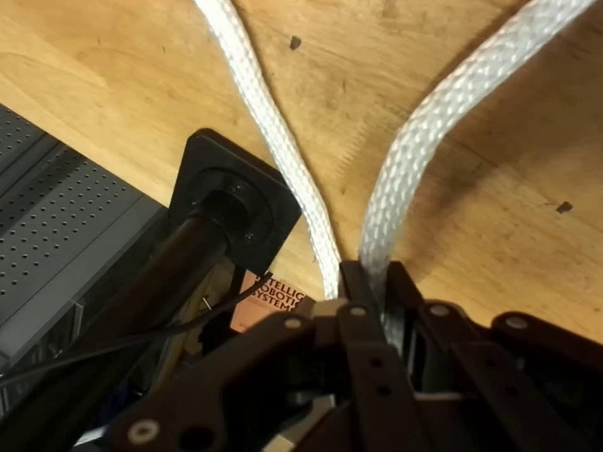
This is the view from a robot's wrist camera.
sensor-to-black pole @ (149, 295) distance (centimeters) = 21.1
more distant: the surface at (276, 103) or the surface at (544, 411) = surface at (276, 103)
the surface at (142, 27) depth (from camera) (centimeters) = 23.3
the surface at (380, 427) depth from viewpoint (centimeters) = 7.7
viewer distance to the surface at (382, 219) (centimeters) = 16.1
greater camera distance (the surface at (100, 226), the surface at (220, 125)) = surface at (100, 226)
